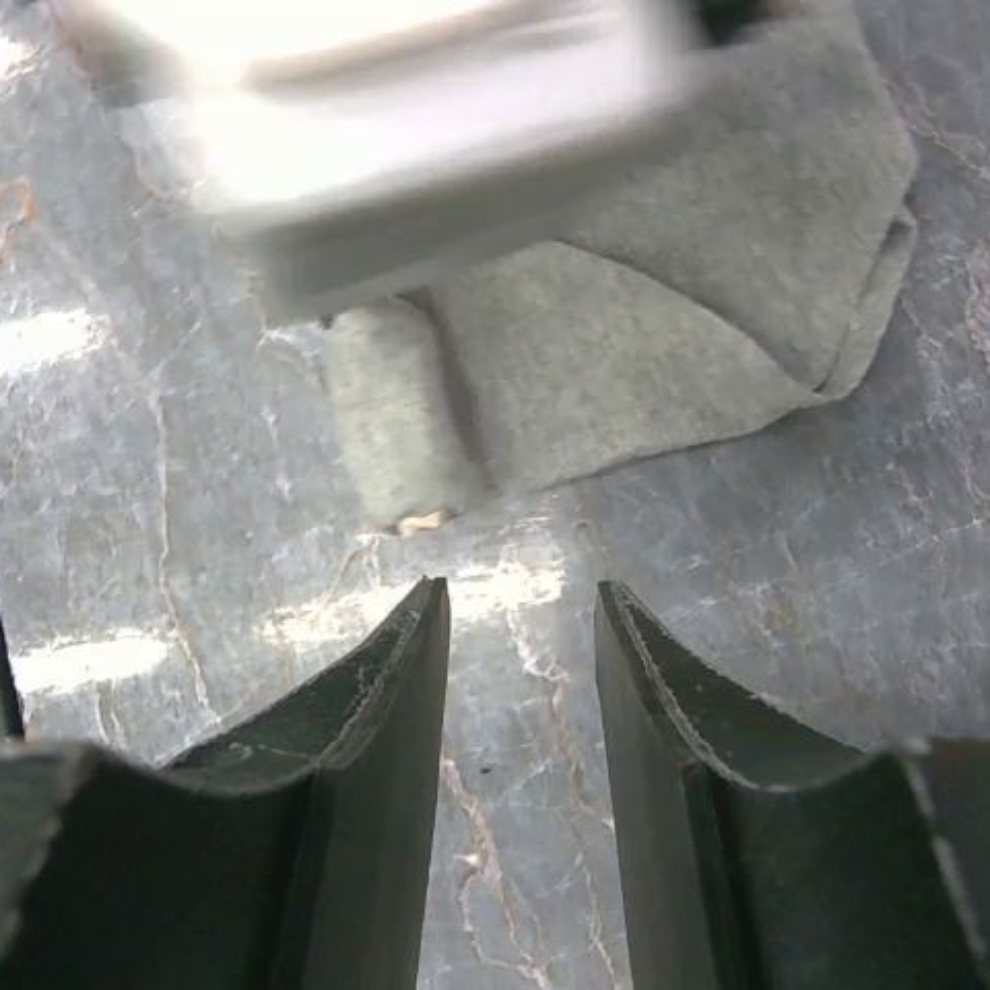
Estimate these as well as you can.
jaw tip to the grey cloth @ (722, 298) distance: 119 mm.
